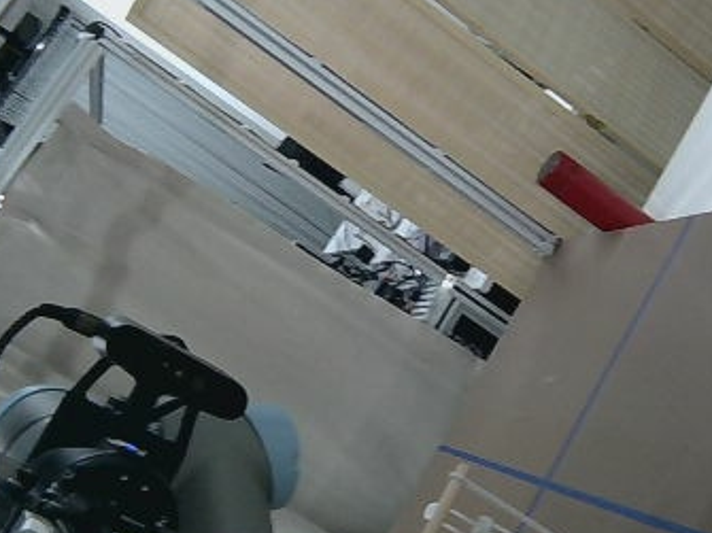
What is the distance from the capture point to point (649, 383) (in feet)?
3.63

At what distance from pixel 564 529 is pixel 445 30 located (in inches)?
48.91

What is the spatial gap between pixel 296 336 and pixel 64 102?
68.3 cm

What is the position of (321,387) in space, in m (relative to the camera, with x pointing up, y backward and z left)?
(-0.253, -2.043, 0.071)

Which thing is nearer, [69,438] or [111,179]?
[69,438]

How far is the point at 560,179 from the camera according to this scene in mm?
1462

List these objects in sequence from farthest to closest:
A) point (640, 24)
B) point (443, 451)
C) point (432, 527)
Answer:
point (640, 24), point (443, 451), point (432, 527)

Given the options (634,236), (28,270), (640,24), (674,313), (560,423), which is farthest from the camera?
(640,24)

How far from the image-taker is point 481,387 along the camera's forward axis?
1.55 metres

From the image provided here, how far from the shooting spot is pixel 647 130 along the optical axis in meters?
2.13

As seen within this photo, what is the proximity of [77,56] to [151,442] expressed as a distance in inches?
66.06

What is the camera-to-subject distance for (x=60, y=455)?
498mm

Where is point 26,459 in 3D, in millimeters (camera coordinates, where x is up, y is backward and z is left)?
(-99, -506, 169)

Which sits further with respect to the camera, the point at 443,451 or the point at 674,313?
the point at 443,451

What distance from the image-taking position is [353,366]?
6.811 ft

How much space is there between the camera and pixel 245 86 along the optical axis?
2.00 metres

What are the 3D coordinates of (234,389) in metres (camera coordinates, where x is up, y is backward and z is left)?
(-0.067, -0.532, 0.065)

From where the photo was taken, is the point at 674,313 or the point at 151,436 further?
the point at 674,313

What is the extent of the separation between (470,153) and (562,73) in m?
0.29

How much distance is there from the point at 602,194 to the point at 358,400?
0.80 meters

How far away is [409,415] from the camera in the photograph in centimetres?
207.9

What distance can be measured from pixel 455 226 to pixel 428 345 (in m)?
0.27

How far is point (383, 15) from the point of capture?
2.02m
